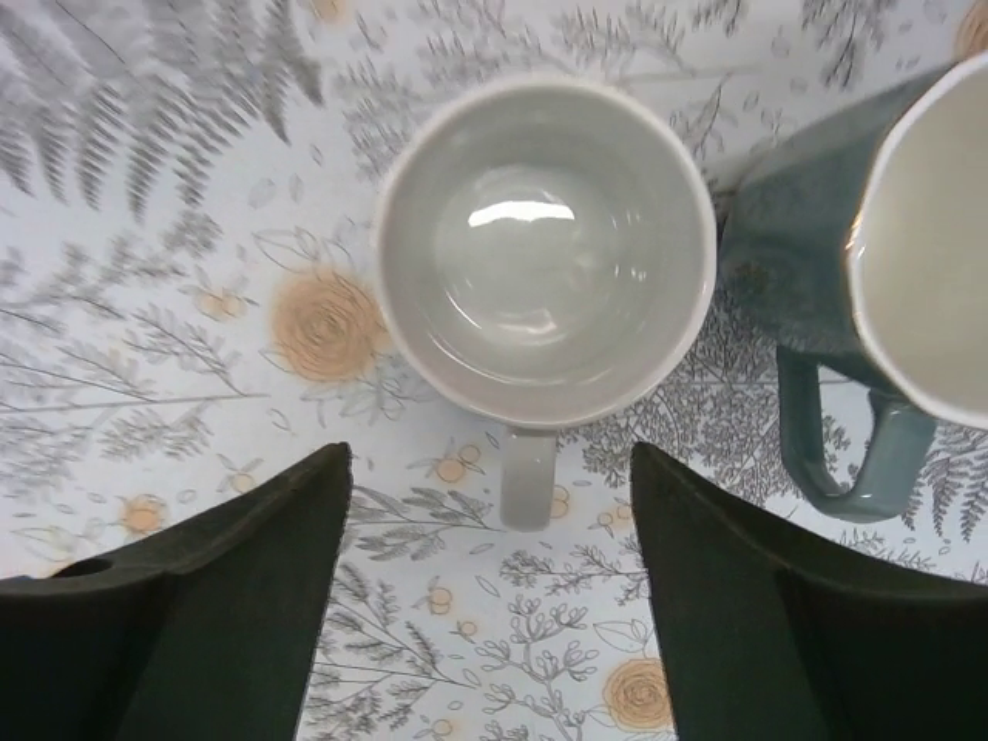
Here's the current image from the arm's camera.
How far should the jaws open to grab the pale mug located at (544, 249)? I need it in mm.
87 millimetres
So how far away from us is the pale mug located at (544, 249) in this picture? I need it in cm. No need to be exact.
24 centimetres
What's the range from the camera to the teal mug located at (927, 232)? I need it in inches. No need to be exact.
7 inches
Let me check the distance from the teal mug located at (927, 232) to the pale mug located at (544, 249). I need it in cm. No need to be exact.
13 centimetres
